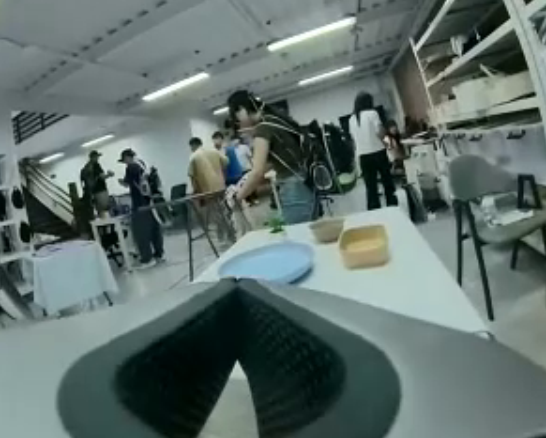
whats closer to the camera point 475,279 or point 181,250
point 475,279
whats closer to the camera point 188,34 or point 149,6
point 149,6
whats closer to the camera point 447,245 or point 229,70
point 447,245
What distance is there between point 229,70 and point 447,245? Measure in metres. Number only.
3.83
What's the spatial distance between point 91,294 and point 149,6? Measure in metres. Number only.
2.99
